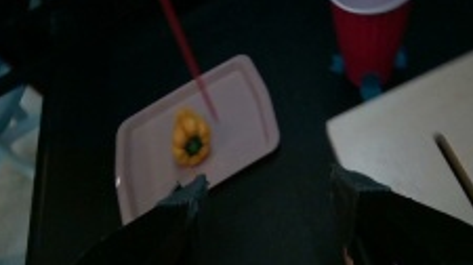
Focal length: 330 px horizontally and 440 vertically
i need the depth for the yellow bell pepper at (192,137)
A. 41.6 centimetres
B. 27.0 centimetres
A.
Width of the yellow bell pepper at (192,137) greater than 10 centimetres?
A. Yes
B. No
B.
